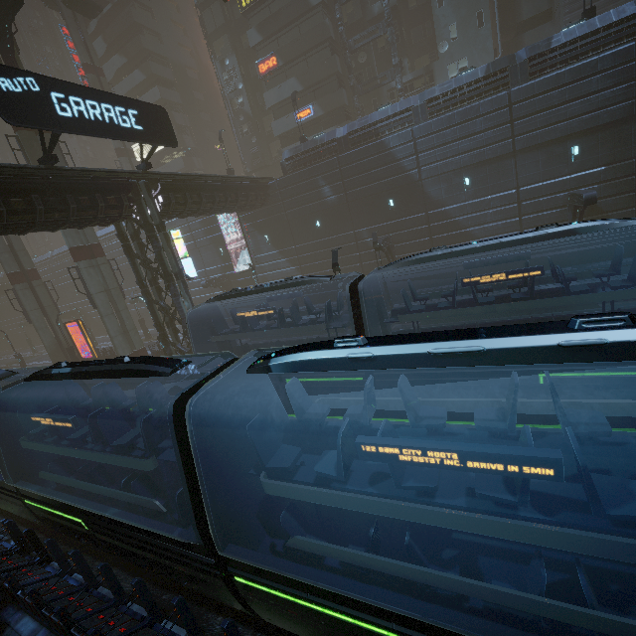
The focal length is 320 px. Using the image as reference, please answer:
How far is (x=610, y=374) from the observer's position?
7.95 metres

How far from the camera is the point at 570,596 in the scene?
4234 mm

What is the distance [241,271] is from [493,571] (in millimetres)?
30360

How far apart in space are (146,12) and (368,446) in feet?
209

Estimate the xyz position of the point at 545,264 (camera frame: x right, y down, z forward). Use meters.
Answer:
(16.08, -3.76, 22.52)

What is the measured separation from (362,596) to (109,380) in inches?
1048

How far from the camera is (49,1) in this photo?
128ft

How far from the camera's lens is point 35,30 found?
2157 inches

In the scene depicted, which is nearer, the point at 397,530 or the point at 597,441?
the point at 597,441

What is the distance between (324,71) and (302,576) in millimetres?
40157

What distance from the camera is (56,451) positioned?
304 inches

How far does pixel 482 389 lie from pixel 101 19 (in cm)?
6479

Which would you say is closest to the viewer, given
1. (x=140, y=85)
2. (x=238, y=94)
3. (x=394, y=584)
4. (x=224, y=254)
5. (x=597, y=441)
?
(x=597, y=441)

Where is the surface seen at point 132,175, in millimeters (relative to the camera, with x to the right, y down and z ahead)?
(-10090, -7764, 17312)

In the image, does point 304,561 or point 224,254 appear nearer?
point 304,561

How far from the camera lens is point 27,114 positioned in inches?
457

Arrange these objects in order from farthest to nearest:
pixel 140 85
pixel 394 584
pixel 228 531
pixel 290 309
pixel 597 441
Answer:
pixel 140 85
pixel 290 309
pixel 228 531
pixel 394 584
pixel 597 441

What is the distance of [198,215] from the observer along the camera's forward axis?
24.0 m

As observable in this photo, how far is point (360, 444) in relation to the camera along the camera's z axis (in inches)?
142

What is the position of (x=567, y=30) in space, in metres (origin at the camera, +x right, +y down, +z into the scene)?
(14.72, -16.95, 18.73)

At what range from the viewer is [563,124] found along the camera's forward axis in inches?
766

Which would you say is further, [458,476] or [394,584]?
[394,584]

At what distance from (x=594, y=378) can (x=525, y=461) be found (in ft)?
24.3
